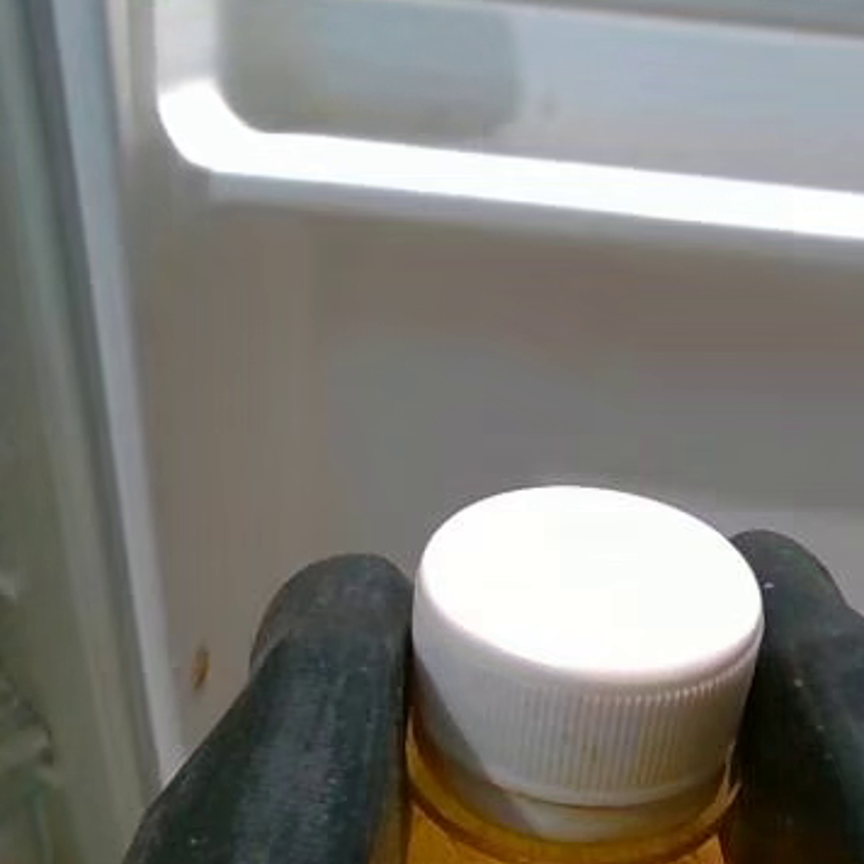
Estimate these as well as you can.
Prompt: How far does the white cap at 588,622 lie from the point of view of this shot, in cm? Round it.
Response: 7 cm.

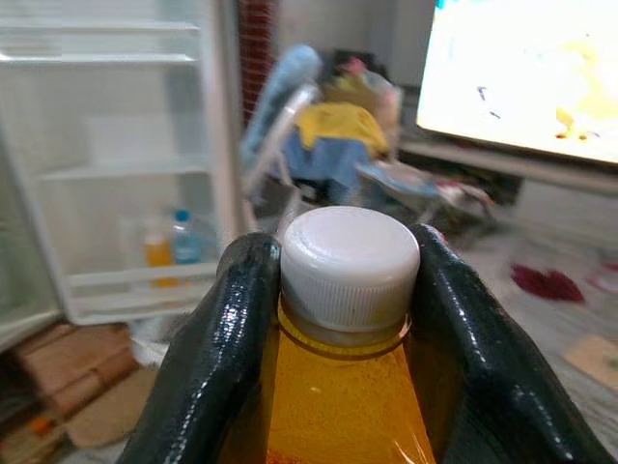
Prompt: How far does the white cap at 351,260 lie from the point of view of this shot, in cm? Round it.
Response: 7 cm.

